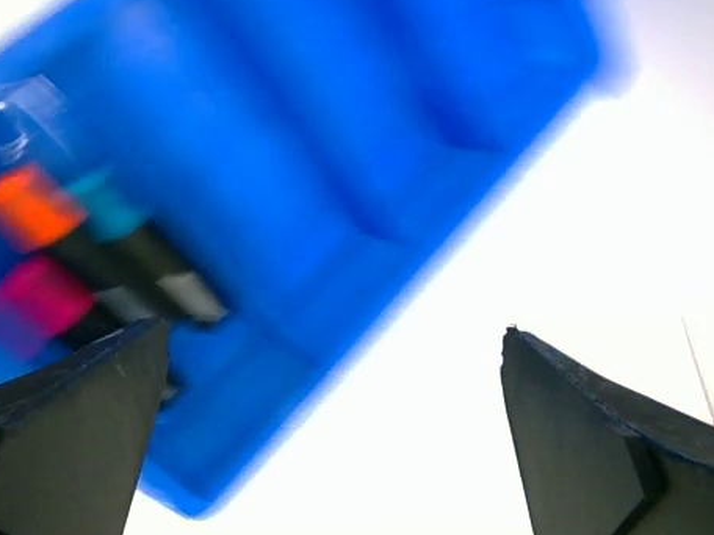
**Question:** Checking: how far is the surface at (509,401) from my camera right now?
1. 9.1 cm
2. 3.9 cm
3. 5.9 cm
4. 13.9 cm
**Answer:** 4

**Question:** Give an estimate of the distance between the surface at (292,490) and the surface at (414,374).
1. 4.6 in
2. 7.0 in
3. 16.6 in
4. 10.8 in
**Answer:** 1

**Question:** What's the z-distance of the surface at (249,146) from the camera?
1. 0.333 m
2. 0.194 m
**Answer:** 1

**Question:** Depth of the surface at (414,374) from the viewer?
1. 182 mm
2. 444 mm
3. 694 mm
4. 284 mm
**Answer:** 2

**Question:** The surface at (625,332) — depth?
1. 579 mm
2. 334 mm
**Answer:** 1

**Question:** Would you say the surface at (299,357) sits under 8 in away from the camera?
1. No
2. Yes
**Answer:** 1

